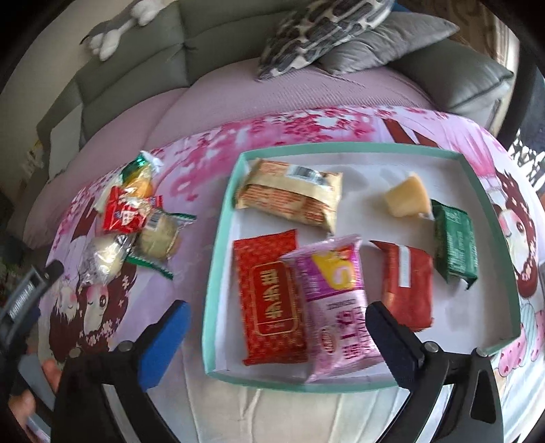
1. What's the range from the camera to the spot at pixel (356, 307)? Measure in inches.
The camera is 4.8 inches from the spot at pixel (356, 307).
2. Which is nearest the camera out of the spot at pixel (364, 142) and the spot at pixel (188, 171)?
The spot at pixel (364, 142) is closest.
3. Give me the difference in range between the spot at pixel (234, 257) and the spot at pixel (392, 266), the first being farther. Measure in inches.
Depth difference is 2.2 inches.
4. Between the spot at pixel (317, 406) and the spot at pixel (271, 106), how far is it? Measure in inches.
Looks like 17.2 inches.
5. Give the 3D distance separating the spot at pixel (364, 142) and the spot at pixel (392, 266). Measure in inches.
Looks like 5.7 inches.
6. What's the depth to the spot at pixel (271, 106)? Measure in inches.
Approximately 13.2 inches.
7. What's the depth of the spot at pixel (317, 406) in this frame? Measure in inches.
4.9 inches, roughly.
